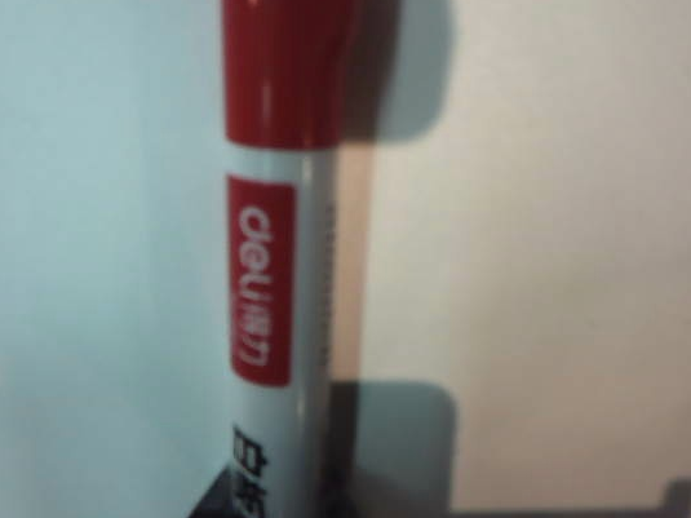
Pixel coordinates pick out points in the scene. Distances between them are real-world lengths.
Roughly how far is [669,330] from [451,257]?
0.04 m

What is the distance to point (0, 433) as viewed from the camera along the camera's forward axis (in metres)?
0.09

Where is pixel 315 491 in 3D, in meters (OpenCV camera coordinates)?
(-0.004, 0.034, 0.086)

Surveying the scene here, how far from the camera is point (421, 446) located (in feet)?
0.32

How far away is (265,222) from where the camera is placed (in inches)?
2.76

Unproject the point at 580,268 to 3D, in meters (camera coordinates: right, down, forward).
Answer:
(0.034, 0.001, 0.086)

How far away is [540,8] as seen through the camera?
0.237 feet

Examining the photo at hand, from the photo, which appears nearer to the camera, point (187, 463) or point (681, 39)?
point (681, 39)

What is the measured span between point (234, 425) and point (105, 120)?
0.04 meters

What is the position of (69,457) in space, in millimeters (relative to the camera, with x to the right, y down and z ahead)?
(-45, 32, 95)

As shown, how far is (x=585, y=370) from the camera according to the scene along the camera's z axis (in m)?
0.09

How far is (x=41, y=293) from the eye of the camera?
0.08m

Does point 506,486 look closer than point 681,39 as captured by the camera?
No

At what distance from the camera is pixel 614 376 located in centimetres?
9.4

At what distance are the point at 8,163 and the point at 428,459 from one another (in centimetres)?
7.7

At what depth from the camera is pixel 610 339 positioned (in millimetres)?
91

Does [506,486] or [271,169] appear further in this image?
[506,486]

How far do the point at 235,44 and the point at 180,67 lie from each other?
0.01m

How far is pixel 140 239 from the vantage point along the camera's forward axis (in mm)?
82

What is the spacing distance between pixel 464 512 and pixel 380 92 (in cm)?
7.2

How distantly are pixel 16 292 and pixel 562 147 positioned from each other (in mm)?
79
